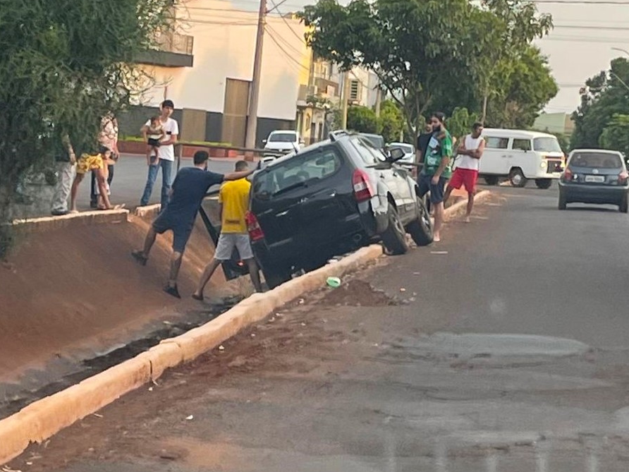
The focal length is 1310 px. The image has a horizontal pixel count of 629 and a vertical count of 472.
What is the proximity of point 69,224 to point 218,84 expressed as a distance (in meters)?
53.5

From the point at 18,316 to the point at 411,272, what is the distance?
4576 millimetres

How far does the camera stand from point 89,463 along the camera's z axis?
6829 millimetres

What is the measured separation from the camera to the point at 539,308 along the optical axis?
1241 centimetres

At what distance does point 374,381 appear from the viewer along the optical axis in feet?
29.4

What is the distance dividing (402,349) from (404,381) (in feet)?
3.95

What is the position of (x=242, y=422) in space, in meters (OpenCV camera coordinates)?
(-0.43, 1.11, 7.77)

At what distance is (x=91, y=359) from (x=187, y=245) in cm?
719

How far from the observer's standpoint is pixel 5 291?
517 inches

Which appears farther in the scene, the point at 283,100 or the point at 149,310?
the point at 283,100

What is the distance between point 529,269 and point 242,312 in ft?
18.2

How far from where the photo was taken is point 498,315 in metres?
11.9

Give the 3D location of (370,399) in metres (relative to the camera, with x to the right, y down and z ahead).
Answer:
(0.36, 1.04, 8.37)

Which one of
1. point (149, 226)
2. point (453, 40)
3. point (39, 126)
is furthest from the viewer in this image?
point (453, 40)

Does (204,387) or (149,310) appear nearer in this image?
(204,387)

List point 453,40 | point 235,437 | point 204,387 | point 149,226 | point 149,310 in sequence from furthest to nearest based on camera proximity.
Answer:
point 453,40
point 149,226
point 149,310
point 204,387
point 235,437

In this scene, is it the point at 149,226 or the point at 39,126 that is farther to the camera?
the point at 149,226

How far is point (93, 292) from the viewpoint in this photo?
1505 cm

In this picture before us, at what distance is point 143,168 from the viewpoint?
36.0 m

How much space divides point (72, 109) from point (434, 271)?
15.9ft

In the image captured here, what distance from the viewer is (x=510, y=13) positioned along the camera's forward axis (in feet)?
144

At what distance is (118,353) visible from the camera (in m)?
13.2

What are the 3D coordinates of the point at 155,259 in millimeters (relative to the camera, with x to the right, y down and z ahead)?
(-2160, 316, 17721)
